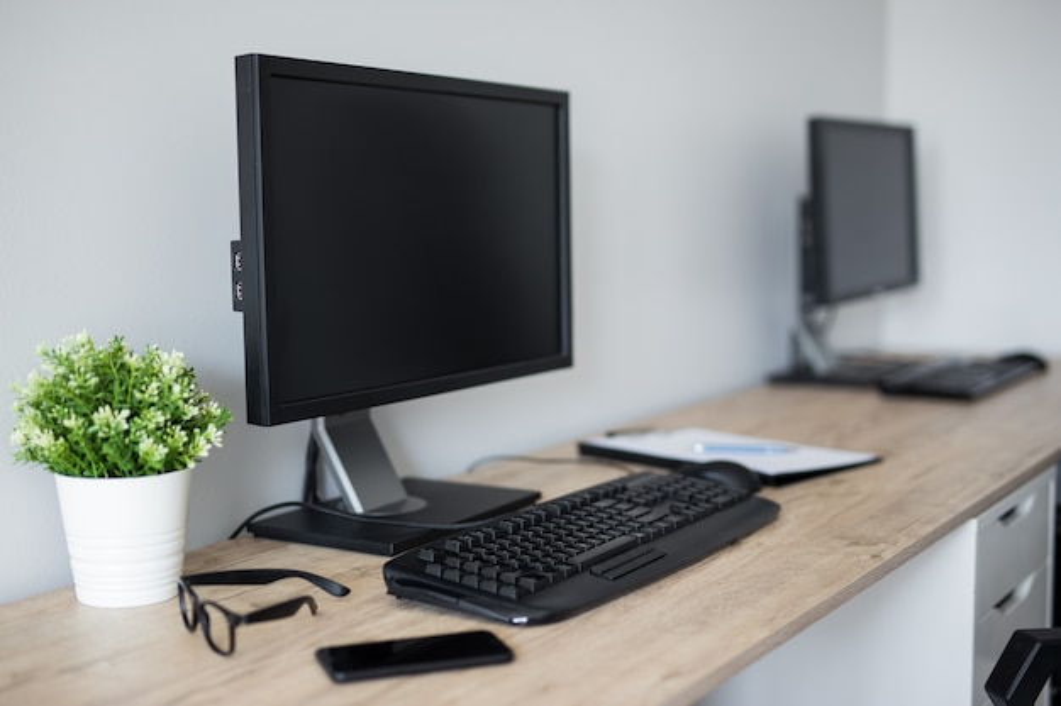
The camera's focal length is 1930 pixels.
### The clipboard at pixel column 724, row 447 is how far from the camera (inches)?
76.0 inches, roughly.

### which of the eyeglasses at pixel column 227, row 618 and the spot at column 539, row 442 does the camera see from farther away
The spot at column 539, row 442 is further.

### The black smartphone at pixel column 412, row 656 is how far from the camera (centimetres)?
About 132.2 centimetres from the camera.

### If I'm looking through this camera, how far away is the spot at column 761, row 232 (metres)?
It's about 2.481 metres away.

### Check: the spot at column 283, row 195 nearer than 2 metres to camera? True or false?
true

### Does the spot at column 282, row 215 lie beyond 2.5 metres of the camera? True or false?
false

